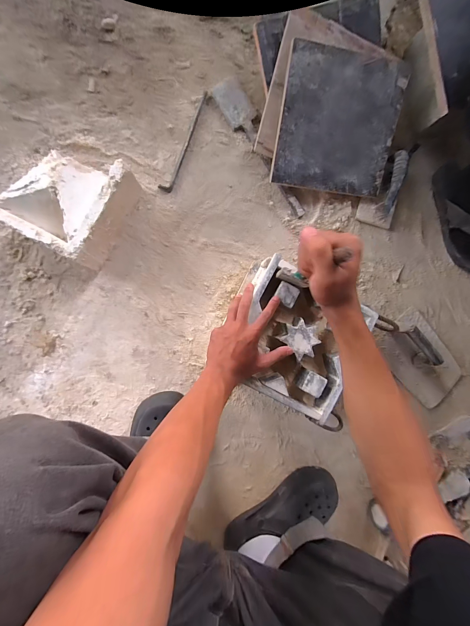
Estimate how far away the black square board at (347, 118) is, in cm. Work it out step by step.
Endpoints: (352, 50), (325, 192)
Real span ~ 29.1 cm
Span in the image = sqrt((352 - 325)**2 + (192 - 50)**2) = 145 px
Focal length ~ 260 px
Depth = focal length * real span / span in the image = 260 * 29.1 / 145 = 52.2 cm
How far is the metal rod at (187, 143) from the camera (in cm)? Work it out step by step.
Endpoints: (209, 95), (162, 191)
Real span ~ 22.6 cm
Span in the image = sqrt((209 - 162)**2 + (191 - 95)**2) = 107 px
Depth = focal length * real span / span in the image = 260 * 22.6 / 107 = 54.9 cm
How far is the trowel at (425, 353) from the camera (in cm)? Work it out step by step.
Endpoints: (395, 321), (449, 393)
Real span ~ 20.8 cm
Span in the image = sqrt((449 - 395)**2 + (393 - 321)**2) = 90 px
Depth = focal length * real span / span in the image = 260 * 20.8 / 90 = 60.1 cm
